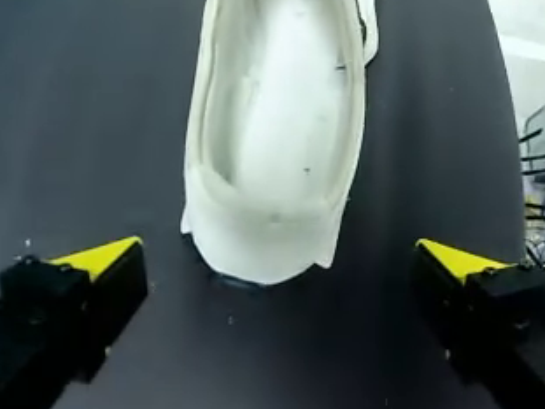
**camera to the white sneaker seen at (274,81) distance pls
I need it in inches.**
Close to 7.1 inches.

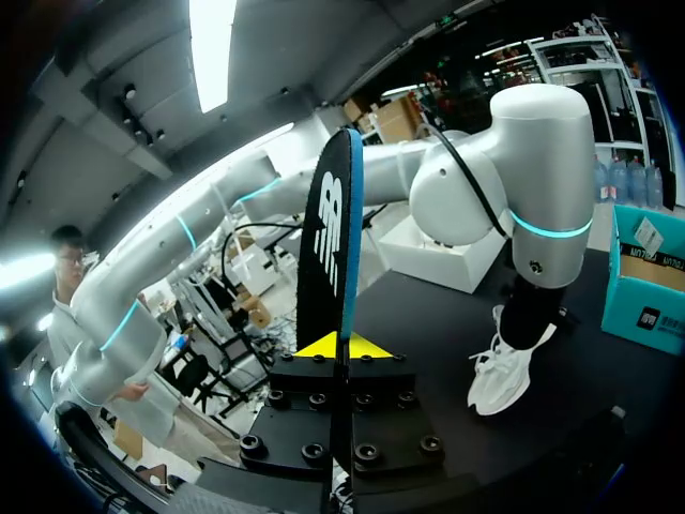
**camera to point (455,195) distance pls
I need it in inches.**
Close to 7.3 inches.

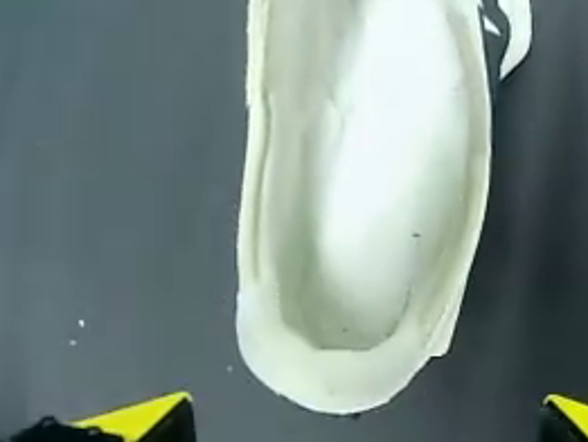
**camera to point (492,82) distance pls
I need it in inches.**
Close to 8.3 inches.

